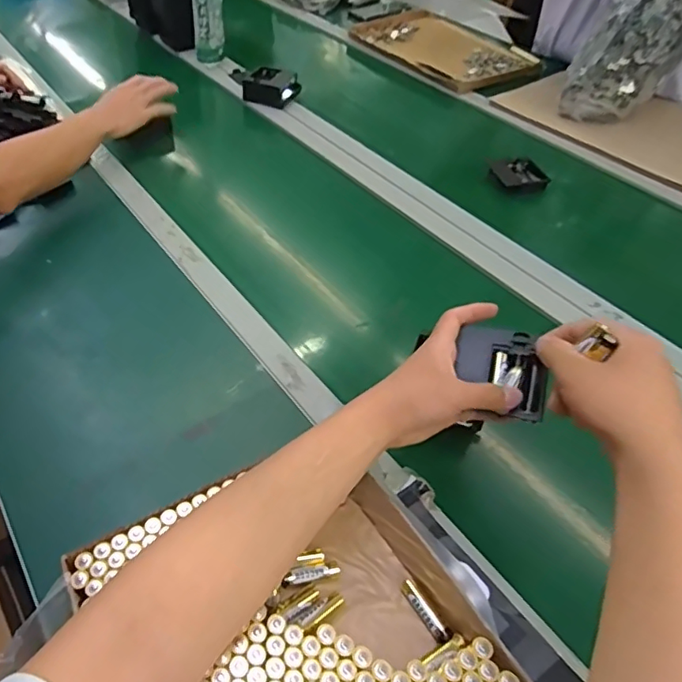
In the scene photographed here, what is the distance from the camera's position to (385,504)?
49.7cm

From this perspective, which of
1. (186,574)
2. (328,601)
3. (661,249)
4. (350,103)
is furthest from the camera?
(350,103)

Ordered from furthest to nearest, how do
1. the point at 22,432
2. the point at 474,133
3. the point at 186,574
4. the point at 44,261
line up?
the point at 474,133 → the point at 44,261 → the point at 22,432 → the point at 186,574

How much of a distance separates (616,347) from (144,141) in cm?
89.6

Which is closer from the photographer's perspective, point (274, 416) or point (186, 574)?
point (186, 574)

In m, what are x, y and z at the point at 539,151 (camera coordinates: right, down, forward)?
(0.426, -0.416, 1.276)

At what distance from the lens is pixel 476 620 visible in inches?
16.70

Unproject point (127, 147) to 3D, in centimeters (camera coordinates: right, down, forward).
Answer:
(-40.8, -36.5, 98.4)

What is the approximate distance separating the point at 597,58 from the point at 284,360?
2.706ft

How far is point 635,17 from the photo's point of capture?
984 mm

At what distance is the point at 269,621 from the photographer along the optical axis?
0.38 metres

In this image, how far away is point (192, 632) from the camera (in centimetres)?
31.7

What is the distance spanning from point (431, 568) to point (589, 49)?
1014 millimetres

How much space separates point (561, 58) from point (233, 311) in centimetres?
107.3

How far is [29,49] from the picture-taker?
1.28m

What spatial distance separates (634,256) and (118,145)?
105.3 cm

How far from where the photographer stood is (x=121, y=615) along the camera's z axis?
30.4 centimetres

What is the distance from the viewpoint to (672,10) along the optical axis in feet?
3.17

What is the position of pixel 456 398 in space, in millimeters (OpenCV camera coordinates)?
(91, 49, 458)

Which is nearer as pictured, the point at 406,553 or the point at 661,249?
the point at 406,553

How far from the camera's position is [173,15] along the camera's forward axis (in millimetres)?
1249

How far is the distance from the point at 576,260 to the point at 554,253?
49mm

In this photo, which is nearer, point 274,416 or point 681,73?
point 274,416
